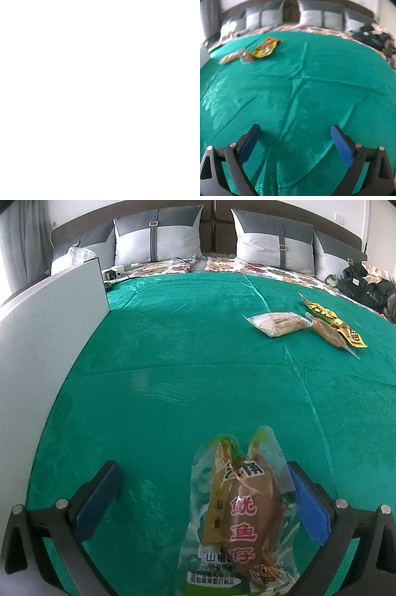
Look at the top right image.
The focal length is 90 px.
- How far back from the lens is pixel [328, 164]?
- It's 8.8 cm away.
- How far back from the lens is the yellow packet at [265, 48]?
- It's 23.0 cm away.
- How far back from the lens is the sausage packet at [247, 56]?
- It's 20.7 cm away.
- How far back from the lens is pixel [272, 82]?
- It's 16.6 cm away.
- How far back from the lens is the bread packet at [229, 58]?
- It's 22.1 cm away.
